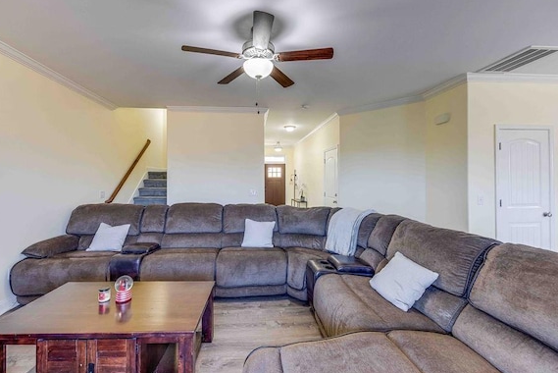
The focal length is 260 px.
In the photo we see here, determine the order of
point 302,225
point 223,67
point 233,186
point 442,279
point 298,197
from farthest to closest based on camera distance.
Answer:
point 298,197, point 233,186, point 302,225, point 223,67, point 442,279

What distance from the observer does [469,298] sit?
1580 millimetres

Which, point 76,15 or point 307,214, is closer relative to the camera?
point 76,15

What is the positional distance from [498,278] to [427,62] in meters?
2.56

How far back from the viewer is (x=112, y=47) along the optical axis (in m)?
2.53

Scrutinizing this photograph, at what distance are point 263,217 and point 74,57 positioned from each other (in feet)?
9.53

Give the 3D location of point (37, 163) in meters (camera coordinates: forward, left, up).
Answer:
(2.96, 2.89, 0.28)

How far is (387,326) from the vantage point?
63.5 inches

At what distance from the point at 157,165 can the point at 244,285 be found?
492 centimetres

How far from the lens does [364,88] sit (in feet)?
12.7

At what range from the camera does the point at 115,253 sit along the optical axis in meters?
3.03

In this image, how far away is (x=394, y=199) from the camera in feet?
15.3

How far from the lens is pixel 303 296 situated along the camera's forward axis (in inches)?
113

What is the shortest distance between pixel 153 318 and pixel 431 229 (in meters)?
2.10

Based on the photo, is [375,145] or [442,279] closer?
[442,279]

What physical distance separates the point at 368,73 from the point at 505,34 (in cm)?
129

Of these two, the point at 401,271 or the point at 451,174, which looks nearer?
the point at 401,271

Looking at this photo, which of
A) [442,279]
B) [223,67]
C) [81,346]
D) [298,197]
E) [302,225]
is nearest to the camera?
[81,346]

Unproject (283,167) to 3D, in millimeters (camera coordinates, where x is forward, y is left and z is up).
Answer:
(10300, -171, 767)

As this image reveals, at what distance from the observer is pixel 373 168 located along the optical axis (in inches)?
191

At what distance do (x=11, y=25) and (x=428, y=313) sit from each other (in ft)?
13.2

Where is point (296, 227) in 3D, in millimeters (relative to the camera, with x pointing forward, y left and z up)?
(3580, -233, -556)

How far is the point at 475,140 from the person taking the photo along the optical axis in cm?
347
